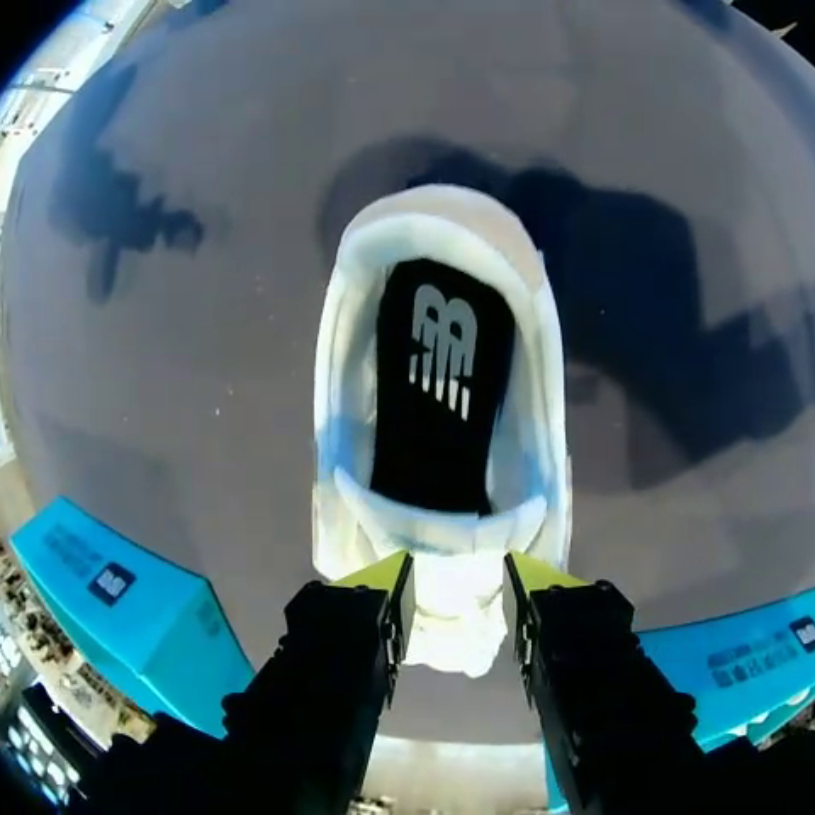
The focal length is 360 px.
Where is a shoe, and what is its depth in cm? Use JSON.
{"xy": [438, 389], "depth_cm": 16.0}
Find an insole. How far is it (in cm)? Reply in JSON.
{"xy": [447, 330], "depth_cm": 15.2}
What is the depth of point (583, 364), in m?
0.193
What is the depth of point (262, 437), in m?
0.216
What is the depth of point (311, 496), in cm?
23.0
